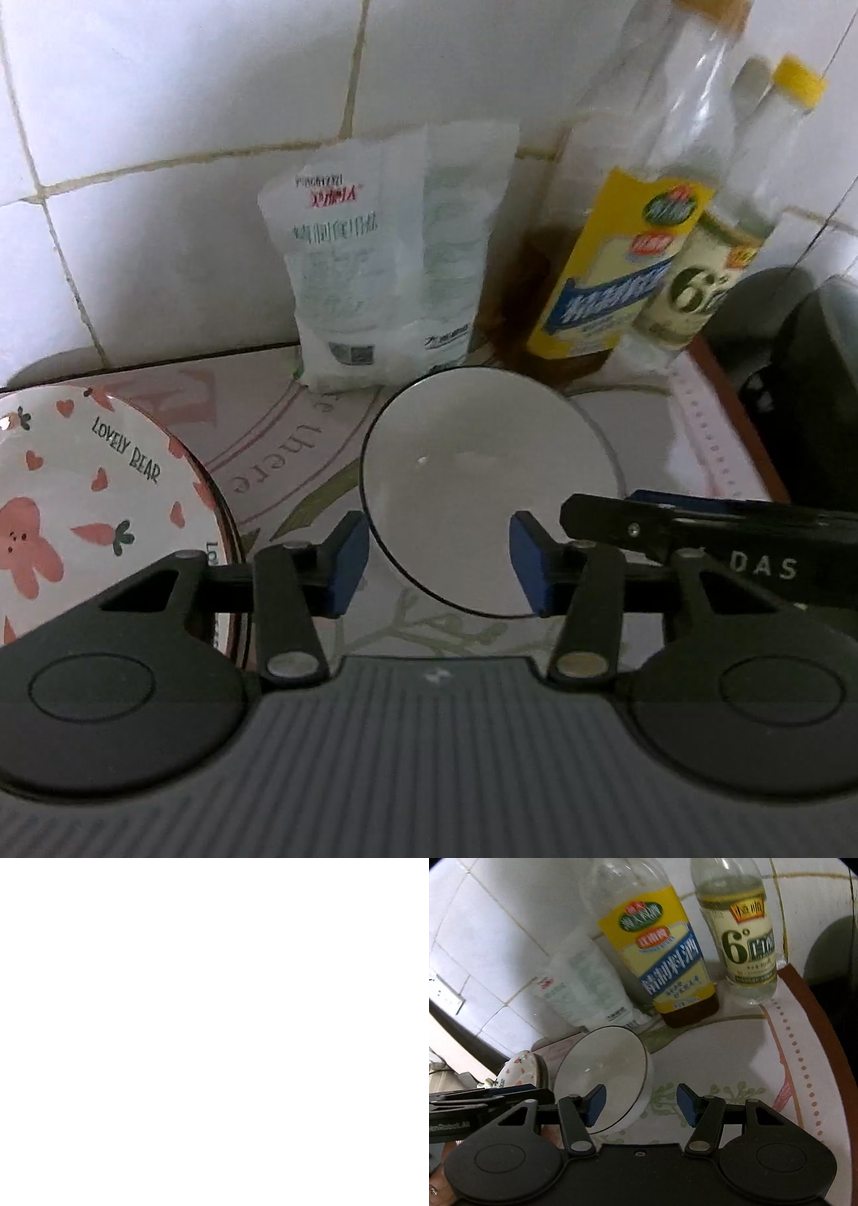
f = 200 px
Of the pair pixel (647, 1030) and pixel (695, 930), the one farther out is pixel (647, 1030).
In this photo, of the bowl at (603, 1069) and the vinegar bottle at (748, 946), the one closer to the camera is the vinegar bottle.
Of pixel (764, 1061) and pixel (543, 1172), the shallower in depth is pixel (543, 1172).
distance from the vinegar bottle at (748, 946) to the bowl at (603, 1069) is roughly 20.1 cm
